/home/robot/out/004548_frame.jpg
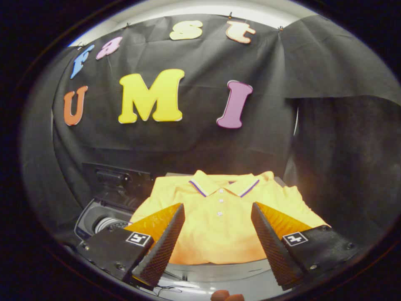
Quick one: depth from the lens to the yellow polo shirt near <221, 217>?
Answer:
I'd say 19.7 cm.
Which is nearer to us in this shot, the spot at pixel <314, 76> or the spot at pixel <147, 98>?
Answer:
The spot at pixel <314, 76> is nearer the lens.
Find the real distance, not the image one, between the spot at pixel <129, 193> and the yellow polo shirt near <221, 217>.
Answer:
Roughly 38.2 cm.
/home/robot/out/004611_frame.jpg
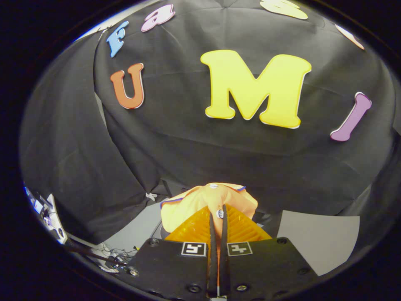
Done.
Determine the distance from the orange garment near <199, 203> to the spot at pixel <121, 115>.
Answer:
90.4 cm
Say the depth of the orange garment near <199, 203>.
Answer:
Looks like 13.7 cm.
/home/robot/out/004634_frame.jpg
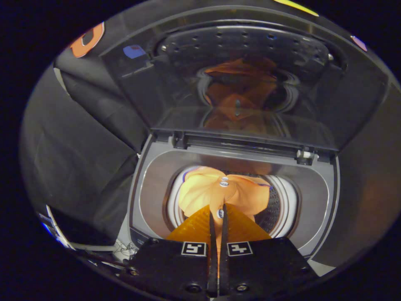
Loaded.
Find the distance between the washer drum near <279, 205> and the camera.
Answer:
Around 19.8 cm.
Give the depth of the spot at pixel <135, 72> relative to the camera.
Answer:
It's about 13.8 cm away.
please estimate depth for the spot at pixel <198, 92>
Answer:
Roughly 14.8 cm.
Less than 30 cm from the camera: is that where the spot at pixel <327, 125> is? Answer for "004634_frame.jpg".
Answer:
yes
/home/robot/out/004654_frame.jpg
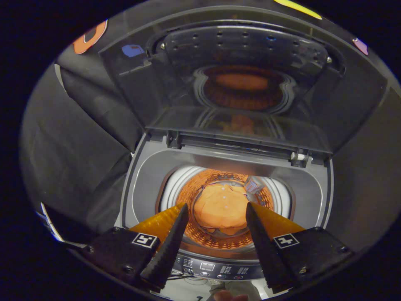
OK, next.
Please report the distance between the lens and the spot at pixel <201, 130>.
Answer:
Estimated at 20.5 cm.
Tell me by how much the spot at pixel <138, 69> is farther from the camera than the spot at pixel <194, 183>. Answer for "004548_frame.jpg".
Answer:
Estimated 24.5 cm.
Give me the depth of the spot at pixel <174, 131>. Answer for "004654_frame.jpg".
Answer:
About 22.7 cm.
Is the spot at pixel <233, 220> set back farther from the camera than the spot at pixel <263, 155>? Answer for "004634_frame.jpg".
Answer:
no
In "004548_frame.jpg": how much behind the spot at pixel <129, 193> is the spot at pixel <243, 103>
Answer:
17.9 cm more distance.
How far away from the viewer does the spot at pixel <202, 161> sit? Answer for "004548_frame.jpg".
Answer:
Somewhere near 71.9 cm.
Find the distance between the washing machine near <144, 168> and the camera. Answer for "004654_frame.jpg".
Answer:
Around 23.7 cm.
